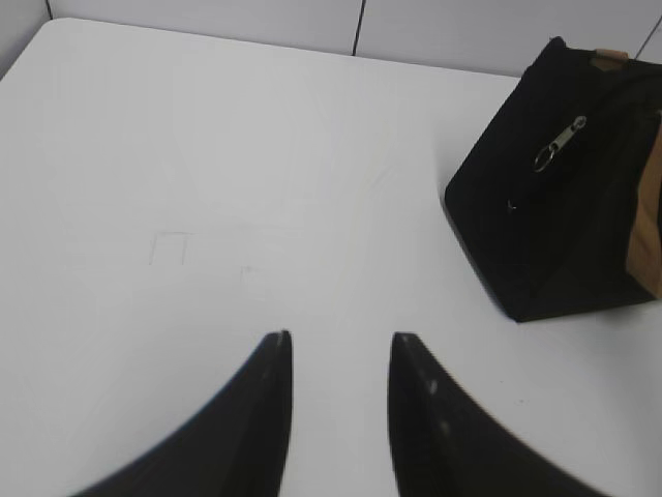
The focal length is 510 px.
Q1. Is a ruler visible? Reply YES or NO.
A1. NO

